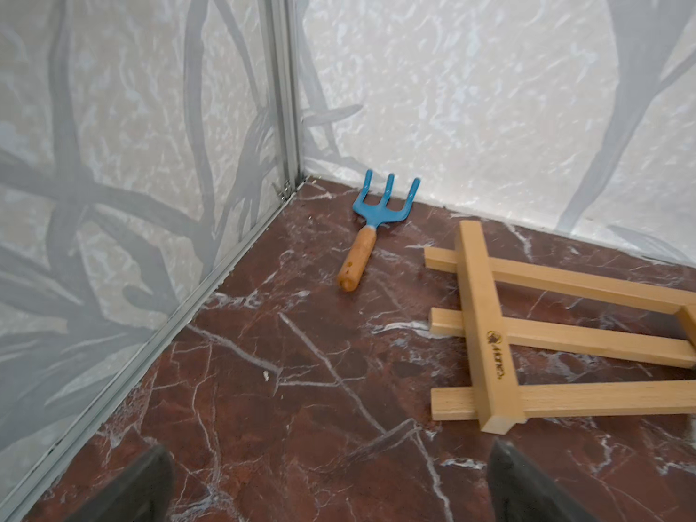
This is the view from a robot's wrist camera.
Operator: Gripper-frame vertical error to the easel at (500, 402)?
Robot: down by 2.8 inches
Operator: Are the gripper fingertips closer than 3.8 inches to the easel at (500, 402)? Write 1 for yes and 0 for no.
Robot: 0
